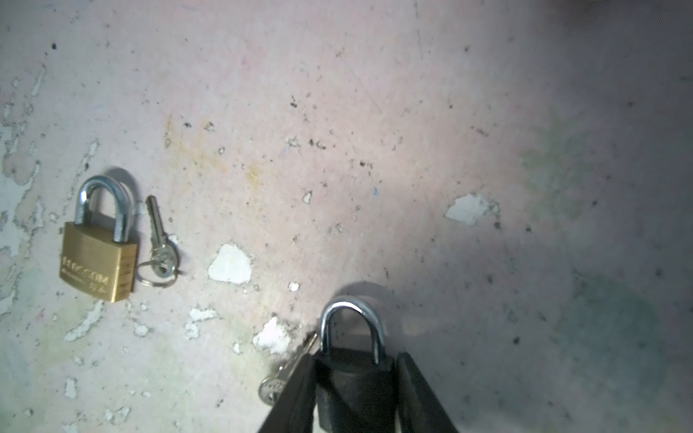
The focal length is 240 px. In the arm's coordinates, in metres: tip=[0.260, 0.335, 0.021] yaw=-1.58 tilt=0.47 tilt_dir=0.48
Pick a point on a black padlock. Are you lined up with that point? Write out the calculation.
Black padlock: at (354, 375)
Going straight down, the gripper lands at: (349, 366)
Error right in the picture: about 0.004 m
Error up in the picture: about 0.002 m
Picture right, in the arm's axes = (cos(yaw), sin(yaw)) = (cos(-1.58), sin(-1.58)) = (-0.009, -1.000)
Picture up, in the arm's axes = (-sin(yaw), cos(yaw)) = (1.000, -0.009)
Move = error right * picture right + error up * picture up = 0.004 * (-0.009, -1.000) + 0.002 * (1.000, -0.009) = (0.002, -0.004) m
Target = tip + move = (0.260, 0.335) + (0.002, -0.004) = (0.262, 0.331) m
Distance to move = sqrt(0.002^2 + (-0.004)^2) = 0.004 m
Lined up (within 0.02 m)? 0.004 < 0.02, so yes
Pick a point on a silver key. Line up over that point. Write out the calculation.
Silver key: at (164, 254)
Going straight down, the gripper lands at: (349, 366)
Error right in the picture: about -0.088 m
Error up in the picture: about 0.037 m
Picture right, in the arm's axes = (cos(yaw), sin(yaw)) = (cos(-1.58), sin(-1.58)) = (-0.009, -1.000)
Picture up, in the arm's axes = (-sin(yaw), cos(yaw)) = (1.000, -0.009)
Move = error right * picture right + error up * picture up = -0.088 * (-0.009, -1.000) + 0.037 * (1.000, -0.009) = (0.038, 0.088) m
Target = tip + move = (0.260, 0.335) + (0.038, 0.088) = (0.298, 0.423) m
Distance to move = sqrt(0.038^2 + 0.088^2) = 0.096 m
Lined up to begin with (within 0.02 m)? 0.096 >= 0.02, so no
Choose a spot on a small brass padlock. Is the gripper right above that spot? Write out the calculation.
Small brass padlock: at (99, 256)
Going straight down, the gripper lands at: (349, 366)
Error right in the picture: about -0.115 m
Error up in the picture: about 0.038 m
Picture right, in the arm's axes = (cos(yaw), sin(yaw)) = (cos(-1.58), sin(-1.58)) = (-0.009, -1.000)
Picture up, in the arm's axes = (-sin(yaw), cos(yaw)) = (1.000, -0.009)
Move = error right * picture right + error up * picture up = -0.115 * (-0.009, -1.000) + 0.038 * (1.000, -0.009) = (0.039, 0.115) m
Target = tip + move = (0.260, 0.335) + (0.039, 0.115) = (0.299, 0.450) m
Distance to move = sqrt(0.039^2 + 0.115^2) = 0.121 m
Lined up (within 0.02 m)? 0.121 >= 0.02, so no
